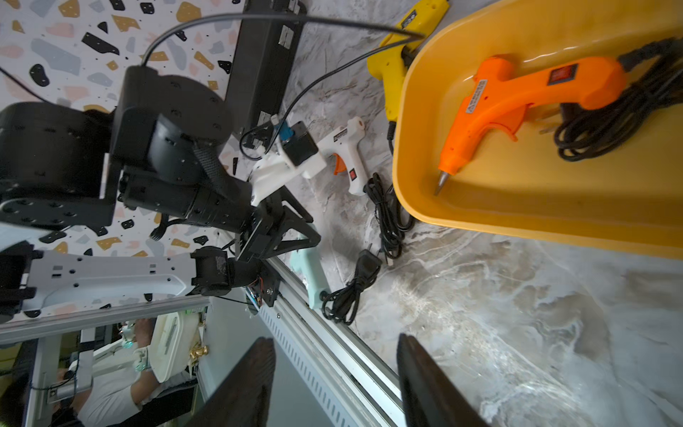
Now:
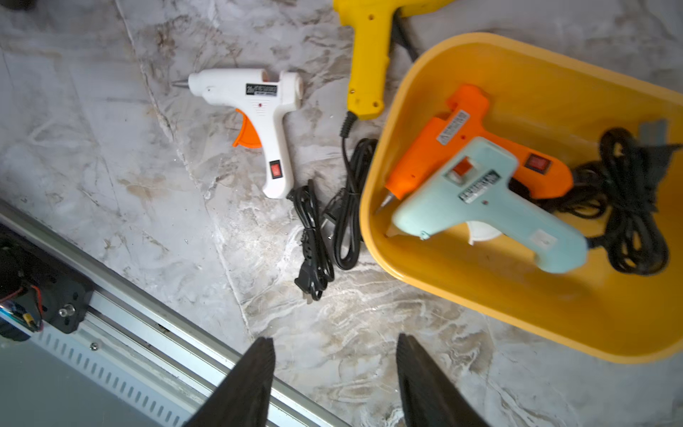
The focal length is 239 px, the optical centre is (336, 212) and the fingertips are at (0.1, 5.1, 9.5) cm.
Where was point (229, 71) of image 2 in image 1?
[327, 135]
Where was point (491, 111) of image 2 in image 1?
[516, 64]
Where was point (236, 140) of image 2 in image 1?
[335, 171]
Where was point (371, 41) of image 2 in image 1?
[390, 76]
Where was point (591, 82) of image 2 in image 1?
out of view
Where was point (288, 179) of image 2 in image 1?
[361, 179]
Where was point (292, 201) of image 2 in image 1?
[365, 191]
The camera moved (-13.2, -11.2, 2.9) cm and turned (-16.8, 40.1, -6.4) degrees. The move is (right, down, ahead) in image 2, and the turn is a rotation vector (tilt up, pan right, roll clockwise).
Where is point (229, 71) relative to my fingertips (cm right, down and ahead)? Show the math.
In image 1: (327, 135)
Lens distortion: small
Corrected for the turn = (327, 135) rotated by (16.8, -40.1, 6.4) degrees = (114, -20)
Shift in x = 114 - 229 = -115 px
Pixels from centre = 114 - 336 = -222 px
Depth = (focal length · move right - pixels from centre · move ahead) / shift = (239 · (-13.2) - (-222) · 2.9) / (-115) = (-3154.8 - (-643.8)) / (-115) = -2511 / (-115) = 21.8 cm
Right of the camera ≈ -9.8 cm
Down from the camera ≈ -12.0 cm
Offset = (right, down, depth) - fingertips = (-9.8, -12.0, 21.8) - (0.1, 5.1, 9.5) = (-9.9, -17.1, 12.3) cm
Between the fingers? no
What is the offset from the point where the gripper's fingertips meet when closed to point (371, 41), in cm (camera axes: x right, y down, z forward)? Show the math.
In image 1: (390, 76)
Lens distortion: small
Corrected for the turn = (390, 76) rotated by (16.8, -40.1, 6.4) degrees = (229, -60)
Shift in x = 229 - 371 = -142 px
Pixels from centre = 229 - 336 = -107 px
Depth = (focal length · move right - pixels from centre · move ahead) / shift = (239 · (-13.2) - (-107) · 2.9) / (-142) = (-3154.8 - (-310.3)) / (-142) = -2844.5 / (-142) = 20.0 cm
Right of the camera ≈ 2.9 cm
Down from the camera ≈ -13.4 cm
Offset = (right, down, depth) - fingertips = (2.9, -13.4, 20.0) - (0.1, 5.1, 9.5) = (2.8, -18.5, 10.5) cm
Between the fingers? no
